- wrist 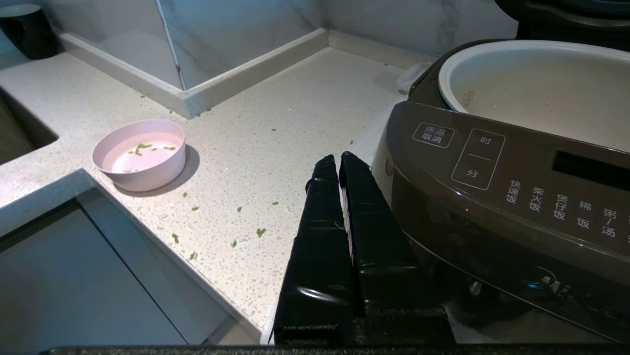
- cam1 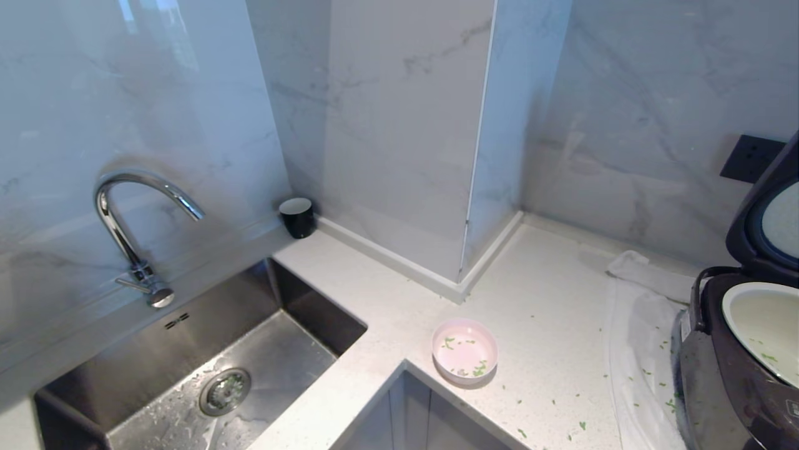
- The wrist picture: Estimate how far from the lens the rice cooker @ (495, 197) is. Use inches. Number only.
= 6.1
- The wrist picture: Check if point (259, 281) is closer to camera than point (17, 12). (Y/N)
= Y.
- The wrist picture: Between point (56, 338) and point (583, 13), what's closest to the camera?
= point (583, 13)
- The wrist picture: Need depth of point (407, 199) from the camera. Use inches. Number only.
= 6.9
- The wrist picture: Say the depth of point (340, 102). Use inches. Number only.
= 23.8
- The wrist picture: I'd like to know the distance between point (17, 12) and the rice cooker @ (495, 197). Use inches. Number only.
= 38.0
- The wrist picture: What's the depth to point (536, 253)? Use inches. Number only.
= 5.5
